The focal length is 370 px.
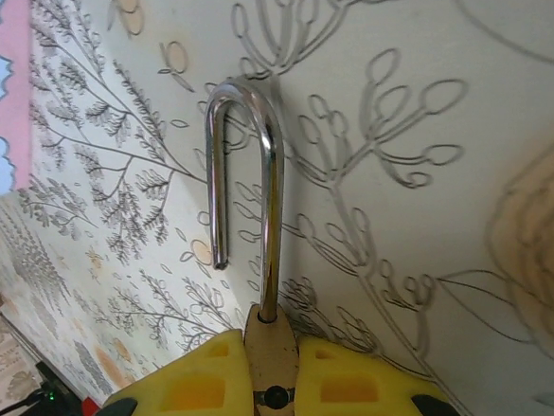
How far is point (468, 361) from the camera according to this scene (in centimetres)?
6.7

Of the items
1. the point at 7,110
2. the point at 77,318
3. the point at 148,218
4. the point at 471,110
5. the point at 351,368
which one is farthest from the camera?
the point at 77,318

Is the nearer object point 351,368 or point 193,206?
point 351,368

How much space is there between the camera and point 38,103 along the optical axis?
145 millimetres

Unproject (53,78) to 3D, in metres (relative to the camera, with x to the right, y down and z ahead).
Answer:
(-0.078, -0.045, 0.127)

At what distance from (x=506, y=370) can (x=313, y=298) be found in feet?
0.130

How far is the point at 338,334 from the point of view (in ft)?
0.284

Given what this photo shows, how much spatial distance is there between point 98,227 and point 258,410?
0.116m

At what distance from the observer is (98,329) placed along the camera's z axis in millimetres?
234

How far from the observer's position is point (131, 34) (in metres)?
0.090

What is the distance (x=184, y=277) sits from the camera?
125 mm

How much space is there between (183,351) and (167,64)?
117mm

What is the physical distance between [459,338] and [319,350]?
2.8cm

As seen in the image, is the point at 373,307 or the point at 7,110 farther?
the point at 7,110

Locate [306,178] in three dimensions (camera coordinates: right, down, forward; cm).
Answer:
(0.6, -0.6, 7.4)

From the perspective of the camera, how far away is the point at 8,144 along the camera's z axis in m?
0.162

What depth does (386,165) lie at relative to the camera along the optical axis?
0.062 meters

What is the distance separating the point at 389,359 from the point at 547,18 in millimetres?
66

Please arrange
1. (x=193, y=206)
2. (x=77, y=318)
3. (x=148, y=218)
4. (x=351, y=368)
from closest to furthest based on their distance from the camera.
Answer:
1. (x=351, y=368)
2. (x=193, y=206)
3. (x=148, y=218)
4. (x=77, y=318)

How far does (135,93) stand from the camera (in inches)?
3.89

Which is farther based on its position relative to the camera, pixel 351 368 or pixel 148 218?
pixel 148 218

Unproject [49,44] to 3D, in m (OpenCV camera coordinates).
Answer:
(-0.074, -0.053, 0.118)

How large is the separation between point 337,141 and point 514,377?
1.98 inches
